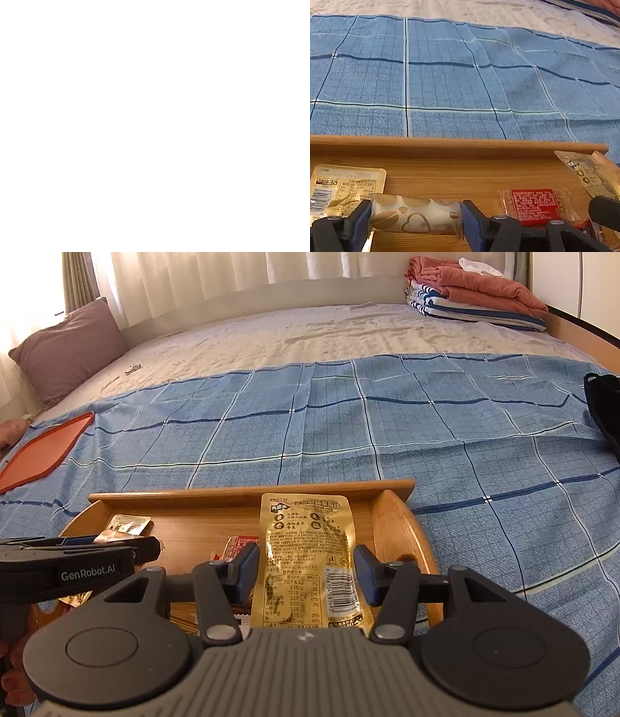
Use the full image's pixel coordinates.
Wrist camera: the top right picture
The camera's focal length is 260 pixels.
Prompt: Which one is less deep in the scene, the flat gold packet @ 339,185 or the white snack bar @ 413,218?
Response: The white snack bar.

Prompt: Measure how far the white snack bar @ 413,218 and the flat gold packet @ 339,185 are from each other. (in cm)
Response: 9.1 cm.

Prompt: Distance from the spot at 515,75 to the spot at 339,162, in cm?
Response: 29.1 cm.

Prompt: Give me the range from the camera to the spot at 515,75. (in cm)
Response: 39.9 cm.

